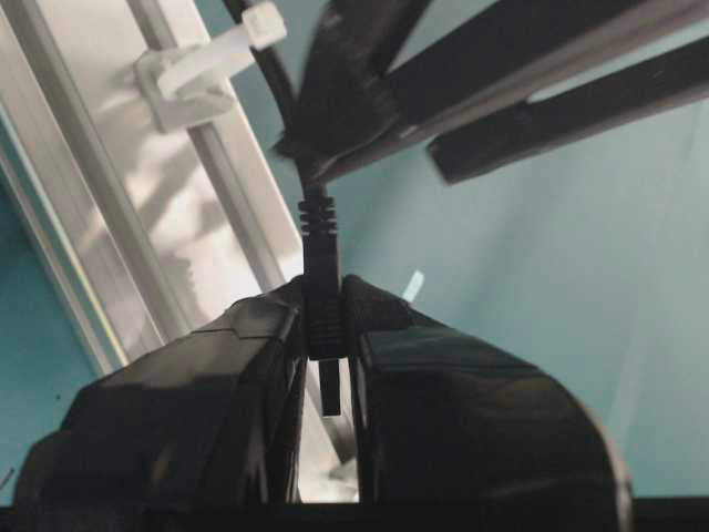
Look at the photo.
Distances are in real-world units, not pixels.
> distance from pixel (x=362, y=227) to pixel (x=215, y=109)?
7.9 cm
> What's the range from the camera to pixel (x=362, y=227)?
24.3 cm
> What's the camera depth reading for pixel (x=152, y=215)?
17.5 cm
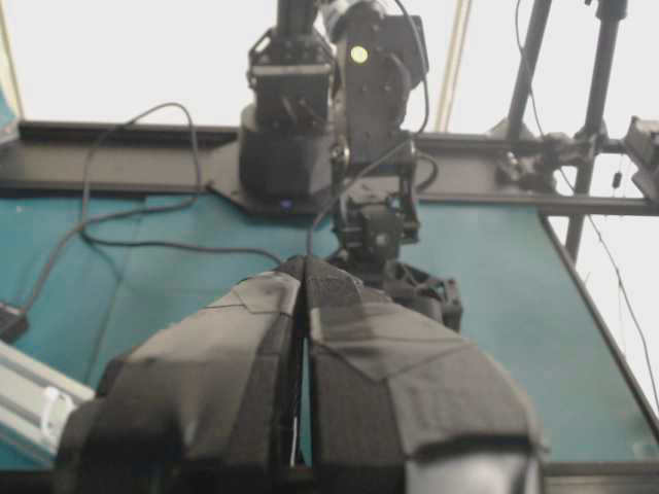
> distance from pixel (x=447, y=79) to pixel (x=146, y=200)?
95.9 cm
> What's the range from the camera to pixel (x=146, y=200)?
79.5 cm
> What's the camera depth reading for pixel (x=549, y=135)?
87.9 cm
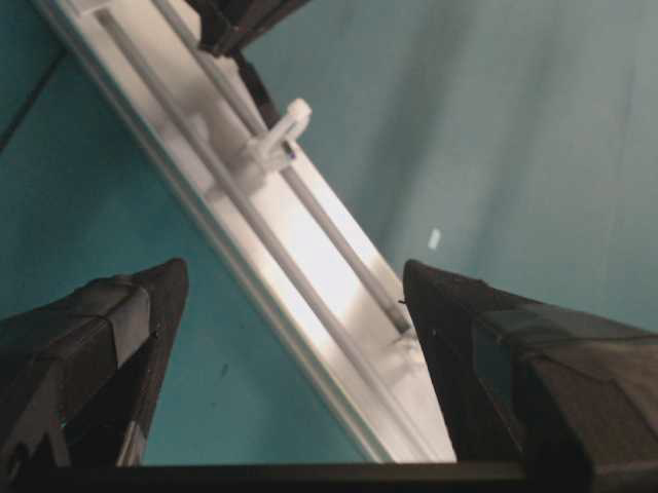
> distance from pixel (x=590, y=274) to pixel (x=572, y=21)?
19.2 cm
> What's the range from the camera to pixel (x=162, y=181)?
32.7 cm
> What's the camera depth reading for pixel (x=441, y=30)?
42.5 cm
